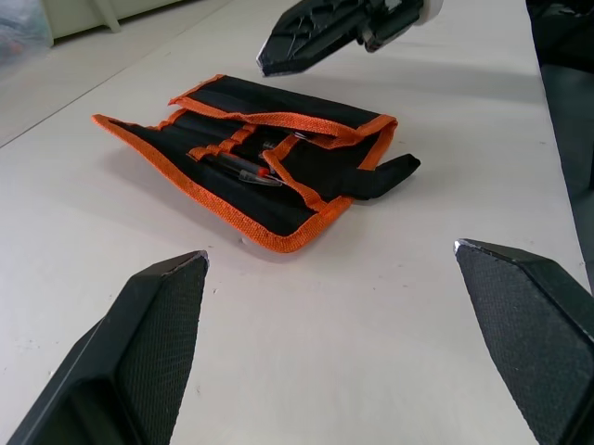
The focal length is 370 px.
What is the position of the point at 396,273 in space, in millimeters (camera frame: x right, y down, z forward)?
(49, 27, 181)

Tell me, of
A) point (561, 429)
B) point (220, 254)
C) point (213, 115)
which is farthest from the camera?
point (213, 115)

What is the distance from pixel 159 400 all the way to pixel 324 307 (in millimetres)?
109

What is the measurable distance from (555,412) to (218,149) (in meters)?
0.217

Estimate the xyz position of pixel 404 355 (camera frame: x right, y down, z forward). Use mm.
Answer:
(45, 58, 152)

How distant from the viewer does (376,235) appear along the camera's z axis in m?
0.199

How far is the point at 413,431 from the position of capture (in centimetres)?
13.2

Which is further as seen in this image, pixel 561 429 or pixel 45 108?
pixel 45 108

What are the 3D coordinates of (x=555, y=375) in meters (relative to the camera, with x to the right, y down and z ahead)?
(0.046, 0.028, 0.064)

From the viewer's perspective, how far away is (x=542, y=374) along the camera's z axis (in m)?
0.067

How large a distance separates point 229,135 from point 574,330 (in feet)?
0.756

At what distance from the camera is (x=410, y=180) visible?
22.9 cm

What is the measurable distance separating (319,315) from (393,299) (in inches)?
1.42

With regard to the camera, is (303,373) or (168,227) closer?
(303,373)

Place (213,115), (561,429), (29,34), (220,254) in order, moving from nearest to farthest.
(561,429)
(220,254)
(213,115)
(29,34)

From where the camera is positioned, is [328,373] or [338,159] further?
[338,159]

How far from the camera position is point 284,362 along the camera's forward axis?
0.152 meters

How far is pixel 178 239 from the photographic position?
200 millimetres

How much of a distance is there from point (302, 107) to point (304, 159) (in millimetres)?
51

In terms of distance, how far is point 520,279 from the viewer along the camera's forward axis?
7.4 centimetres

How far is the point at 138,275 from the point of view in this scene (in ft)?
0.254

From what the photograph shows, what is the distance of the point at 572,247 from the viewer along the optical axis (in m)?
0.186

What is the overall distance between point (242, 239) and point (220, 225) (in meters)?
0.017
